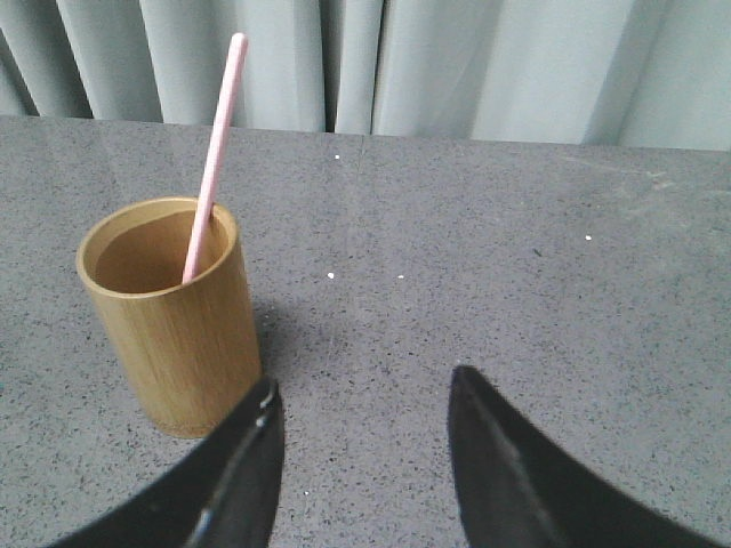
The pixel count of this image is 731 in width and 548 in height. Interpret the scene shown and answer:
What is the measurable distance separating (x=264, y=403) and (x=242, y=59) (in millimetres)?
249

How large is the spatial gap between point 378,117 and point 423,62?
77mm

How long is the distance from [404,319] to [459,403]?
0.330 meters

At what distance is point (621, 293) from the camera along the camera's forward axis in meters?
0.453

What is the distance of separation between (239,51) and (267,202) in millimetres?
249

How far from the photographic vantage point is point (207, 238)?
1.085ft

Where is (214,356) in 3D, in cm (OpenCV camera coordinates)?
(-8.0, 5.2, 30.7)

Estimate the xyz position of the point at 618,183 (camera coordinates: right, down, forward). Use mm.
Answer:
(258, -78, 570)

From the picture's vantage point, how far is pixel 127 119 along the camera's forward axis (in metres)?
0.678

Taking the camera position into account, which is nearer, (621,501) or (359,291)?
(621,501)

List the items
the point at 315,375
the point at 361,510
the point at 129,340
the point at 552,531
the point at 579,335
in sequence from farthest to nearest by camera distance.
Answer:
the point at 579,335, the point at 315,375, the point at 361,510, the point at 129,340, the point at 552,531

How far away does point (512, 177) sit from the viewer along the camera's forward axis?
1.884ft

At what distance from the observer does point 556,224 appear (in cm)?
51.9

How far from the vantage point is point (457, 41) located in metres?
0.584

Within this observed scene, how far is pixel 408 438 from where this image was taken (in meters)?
0.355

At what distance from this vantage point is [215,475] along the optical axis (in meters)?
0.077

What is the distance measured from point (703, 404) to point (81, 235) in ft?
1.647

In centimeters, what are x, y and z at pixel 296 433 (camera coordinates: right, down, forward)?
(-4.1, 10.9, 35.6)

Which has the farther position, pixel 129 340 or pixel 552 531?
pixel 129 340

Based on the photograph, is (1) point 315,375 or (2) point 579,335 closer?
(1) point 315,375

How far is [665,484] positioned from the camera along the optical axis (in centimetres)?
33.5

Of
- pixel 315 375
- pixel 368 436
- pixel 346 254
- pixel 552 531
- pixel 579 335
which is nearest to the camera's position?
pixel 552 531

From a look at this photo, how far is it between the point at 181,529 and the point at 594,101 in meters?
0.624
